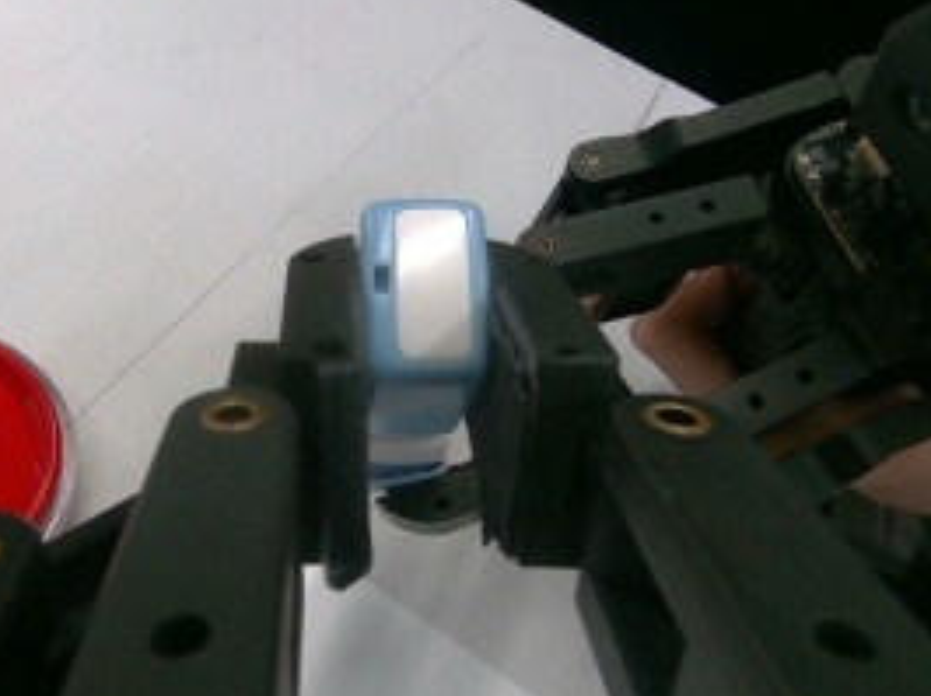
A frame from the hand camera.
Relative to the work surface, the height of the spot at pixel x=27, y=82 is 0 cm.
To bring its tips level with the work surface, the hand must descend 10 cm.
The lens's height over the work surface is 18 cm.
